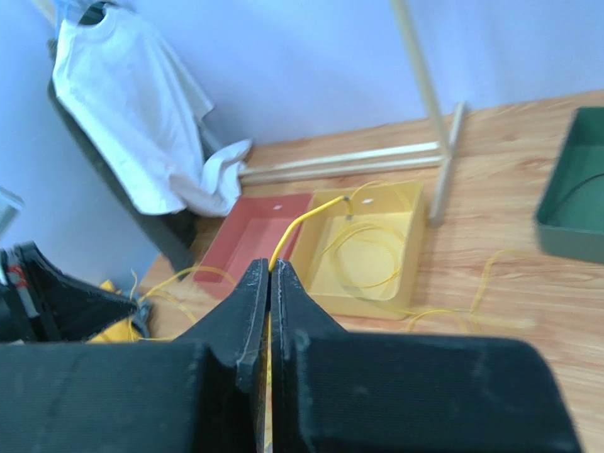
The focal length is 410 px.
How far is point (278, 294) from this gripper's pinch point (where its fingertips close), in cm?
4.0

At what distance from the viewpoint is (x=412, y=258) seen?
1.858 feet

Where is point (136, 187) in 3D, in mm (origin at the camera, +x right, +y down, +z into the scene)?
(-262, -61, 622)

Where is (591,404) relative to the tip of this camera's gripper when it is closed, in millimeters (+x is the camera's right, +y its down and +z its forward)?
(289, 154, 260)

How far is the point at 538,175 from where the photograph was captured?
0.602 metres

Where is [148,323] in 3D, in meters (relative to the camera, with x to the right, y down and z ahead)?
(-0.308, 0.194, 0.790)

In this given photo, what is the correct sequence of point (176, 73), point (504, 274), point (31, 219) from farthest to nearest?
point (176, 73), point (31, 219), point (504, 274)

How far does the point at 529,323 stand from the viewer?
18.91 inches

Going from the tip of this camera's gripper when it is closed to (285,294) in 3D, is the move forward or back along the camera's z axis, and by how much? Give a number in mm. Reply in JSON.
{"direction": "back", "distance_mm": 41}

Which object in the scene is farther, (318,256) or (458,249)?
(318,256)

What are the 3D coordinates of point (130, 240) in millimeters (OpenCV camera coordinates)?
(-412, 33, 941)

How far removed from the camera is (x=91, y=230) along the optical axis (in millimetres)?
863

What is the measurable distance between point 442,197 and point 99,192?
28.04 inches

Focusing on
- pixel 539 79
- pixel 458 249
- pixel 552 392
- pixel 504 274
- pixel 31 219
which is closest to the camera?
pixel 552 392

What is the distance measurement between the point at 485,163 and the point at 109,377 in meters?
0.706

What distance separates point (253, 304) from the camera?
0.101 meters

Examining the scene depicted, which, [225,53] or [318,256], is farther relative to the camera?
[225,53]

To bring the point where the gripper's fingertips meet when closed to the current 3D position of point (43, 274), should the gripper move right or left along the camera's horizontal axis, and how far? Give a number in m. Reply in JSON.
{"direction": "left", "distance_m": 0.212}

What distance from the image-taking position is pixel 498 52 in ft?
2.158

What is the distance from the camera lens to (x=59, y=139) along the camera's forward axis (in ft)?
2.641

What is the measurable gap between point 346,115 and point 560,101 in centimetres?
37.0

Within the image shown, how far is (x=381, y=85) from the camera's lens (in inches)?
30.58

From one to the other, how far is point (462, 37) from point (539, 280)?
39.4cm

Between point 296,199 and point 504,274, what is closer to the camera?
point 504,274

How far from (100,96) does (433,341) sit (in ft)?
2.275

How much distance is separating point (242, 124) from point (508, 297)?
2.342 ft

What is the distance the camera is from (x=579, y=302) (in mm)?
471
